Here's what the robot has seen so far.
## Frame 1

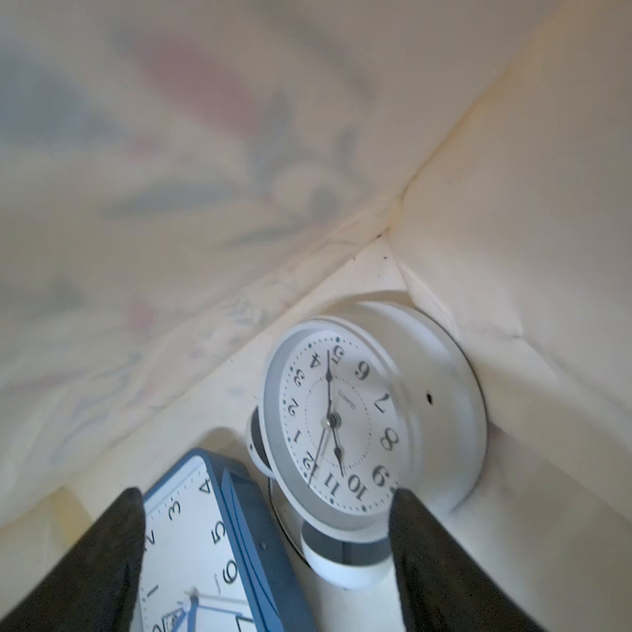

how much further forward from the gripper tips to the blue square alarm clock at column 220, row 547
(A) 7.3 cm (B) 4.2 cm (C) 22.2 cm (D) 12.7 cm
A
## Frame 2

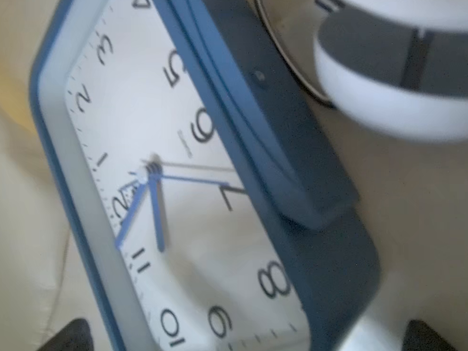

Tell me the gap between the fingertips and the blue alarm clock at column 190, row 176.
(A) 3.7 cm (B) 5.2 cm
B
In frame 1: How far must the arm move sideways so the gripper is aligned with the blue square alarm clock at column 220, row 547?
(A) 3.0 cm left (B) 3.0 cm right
A
